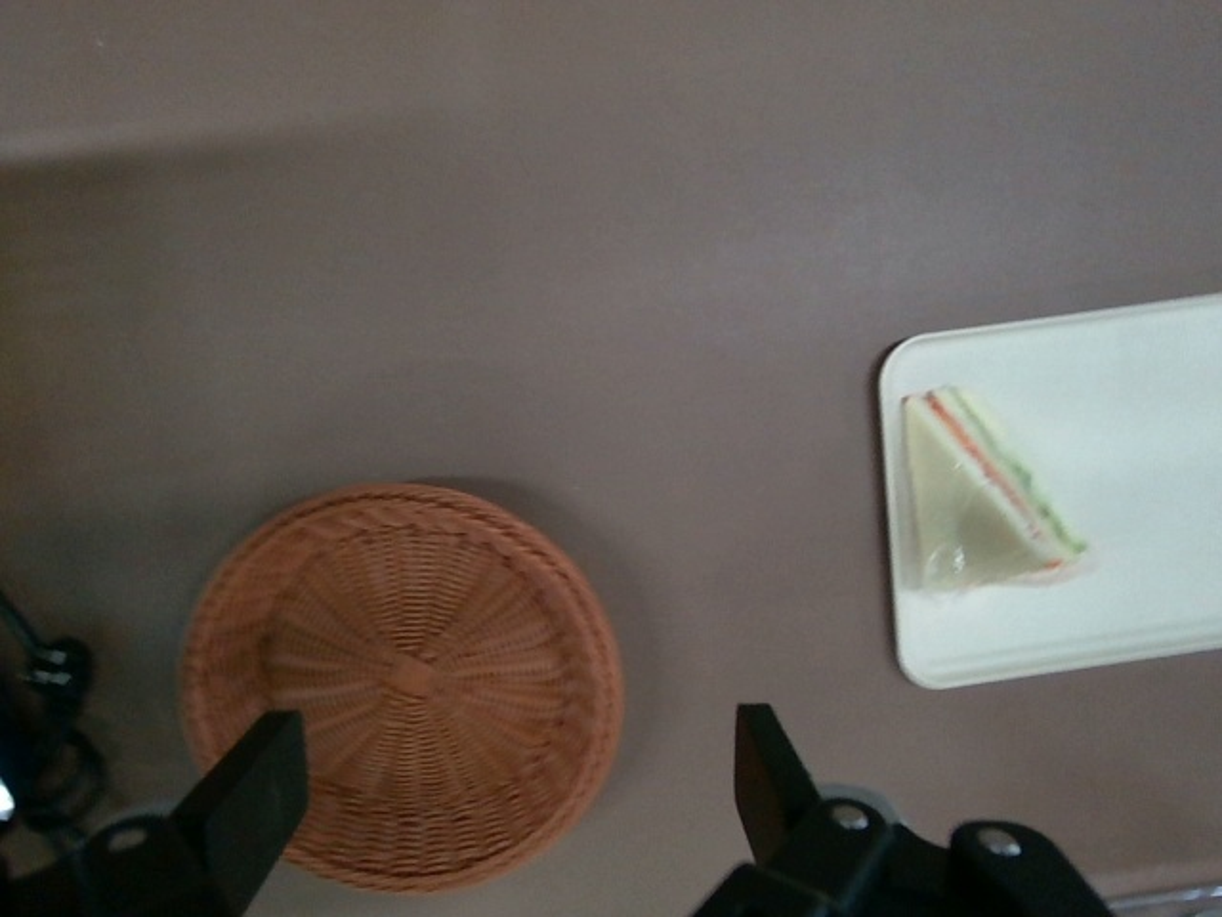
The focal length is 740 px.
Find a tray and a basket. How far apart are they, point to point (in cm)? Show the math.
Tray: at (1104, 396), depth ~ 53.4 cm
Basket: at (440, 644), depth ~ 53.5 cm
Difference across the image ~ 51.4 cm
Depth difference = 53.5 - 53.4 = 0.1 cm
Straight-line distance = sqrt(difference across the image**2 + depth difference**2) = sqrt(51.4**2 + 0.1**2) = 51.4 cm
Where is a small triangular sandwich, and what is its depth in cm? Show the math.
Pixel: (986, 524)
Edge pixels: (984, 405), (1005, 580)
Size in the image = sqrt((1005 - 984)**2 + (580 - 405)**2) = 176 px
Real size ~ 13.3 cm
Distance = focal length * real size / size in the image = 740 * 13.3 / 176 = 55.9 cm
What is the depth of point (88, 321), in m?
0.500
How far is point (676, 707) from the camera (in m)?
0.561
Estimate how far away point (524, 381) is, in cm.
51.8
